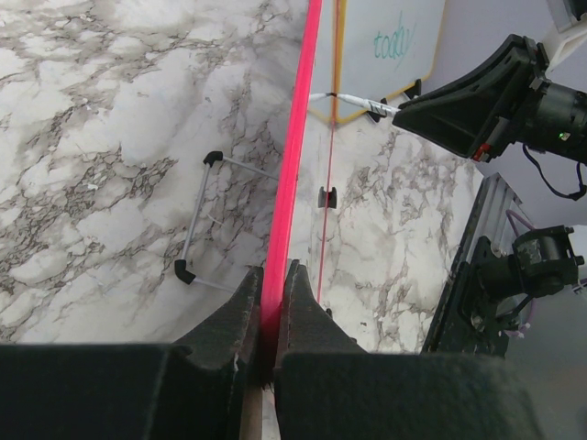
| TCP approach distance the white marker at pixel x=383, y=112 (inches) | 10.5 |
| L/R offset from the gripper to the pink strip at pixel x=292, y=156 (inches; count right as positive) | +0.3 |
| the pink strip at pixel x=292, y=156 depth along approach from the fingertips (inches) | 0.7 |
